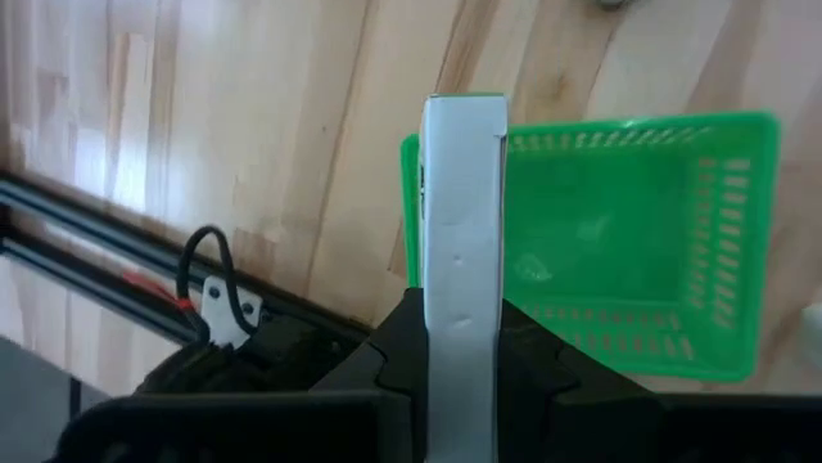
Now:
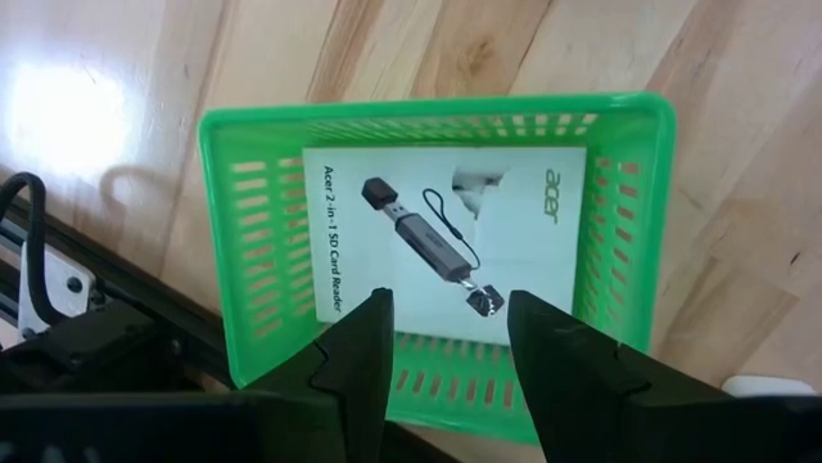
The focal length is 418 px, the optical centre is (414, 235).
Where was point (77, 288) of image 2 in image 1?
[250, 310]
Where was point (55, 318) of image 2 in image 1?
[252, 329]
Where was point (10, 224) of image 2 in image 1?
[192, 269]
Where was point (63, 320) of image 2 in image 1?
[257, 331]
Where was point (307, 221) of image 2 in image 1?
hidden
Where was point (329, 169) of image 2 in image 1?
hidden
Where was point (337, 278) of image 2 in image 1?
hidden
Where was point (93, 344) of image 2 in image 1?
[281, 348]
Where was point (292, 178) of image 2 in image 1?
hidden
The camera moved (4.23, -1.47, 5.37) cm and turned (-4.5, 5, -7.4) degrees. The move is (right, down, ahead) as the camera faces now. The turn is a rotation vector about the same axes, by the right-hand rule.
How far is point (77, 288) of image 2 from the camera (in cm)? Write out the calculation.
Same point in image 1: (250, 310)
Lens distortion: small
With the camera's turn undone = (250, 310) rotated by (4.5, -5, 7.4) degrees = (202, 254)
Parallax in x = 202 - 77 = 125 px
Pixels from centre = 202 - 414 = -212 px
Depth = (focal length · move right - pixels from centre · move ahead) / parallax = (418 · 4.23 - (-212) · 5.37) / 125 = (1768.14 - (-1138.44)) / 125 = 2906.58 / 125 = 23.3 cm
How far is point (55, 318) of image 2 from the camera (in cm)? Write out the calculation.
Same point in image 1: (252, 329)
Lens distortion: small
With the camera's turn undone = (252, 329) rotated by (4.5, -5, 7.4) degrees = (202, 274)
Parallax in x = 202 - 55 = 147 px
Pixels from centre = 202 - 414 = -212 px
Depth = (focal length · move right - pixels from centre · move ahead) / parallax = (418 · 4.23 - (-212) · 5.37) / 147 = (1768.14 - (-1138.44)) / 147 = 2906.58 / 147 = 19.8 cm
